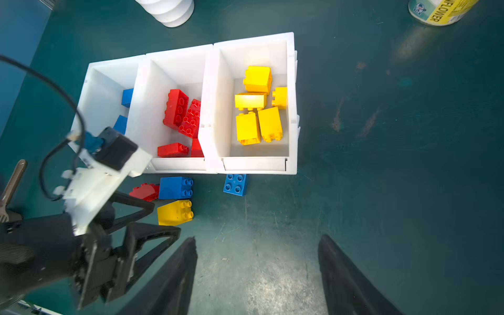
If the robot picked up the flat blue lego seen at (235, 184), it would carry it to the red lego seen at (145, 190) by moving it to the left in the frame.
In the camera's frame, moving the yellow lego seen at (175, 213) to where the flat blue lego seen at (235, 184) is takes 3.7 inches right, 1.6 inches up and 0.1 inches forward.
